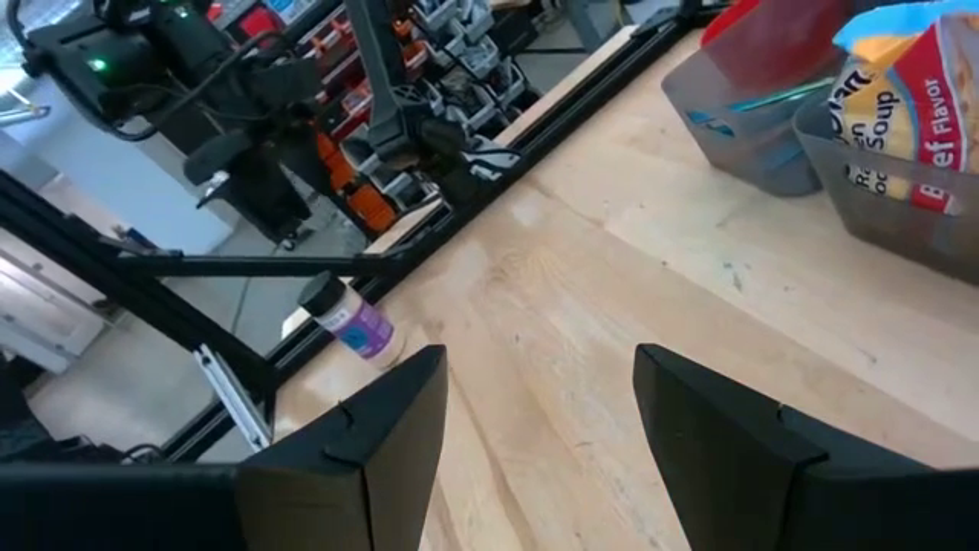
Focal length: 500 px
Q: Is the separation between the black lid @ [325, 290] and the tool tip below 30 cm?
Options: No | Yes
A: No
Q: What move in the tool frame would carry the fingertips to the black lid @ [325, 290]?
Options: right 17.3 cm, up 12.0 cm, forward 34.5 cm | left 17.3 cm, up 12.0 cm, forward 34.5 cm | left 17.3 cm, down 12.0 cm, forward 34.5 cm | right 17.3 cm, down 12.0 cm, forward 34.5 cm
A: left 17.3 cm, down 12.0 cm, forward 34.5 cm
